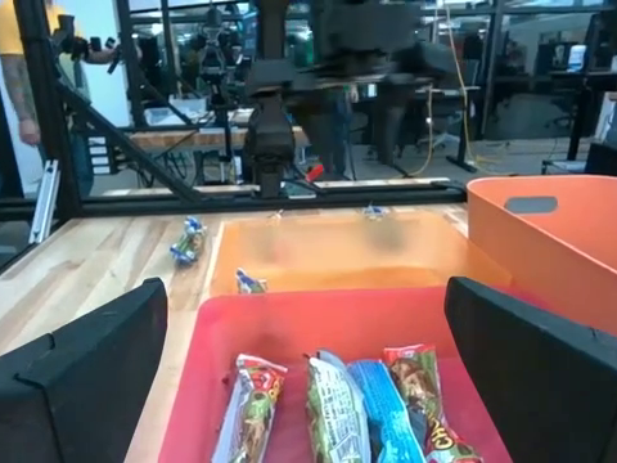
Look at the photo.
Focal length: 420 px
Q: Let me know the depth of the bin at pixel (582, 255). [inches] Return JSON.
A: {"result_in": 10.2}
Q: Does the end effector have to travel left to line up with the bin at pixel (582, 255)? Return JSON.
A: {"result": false}
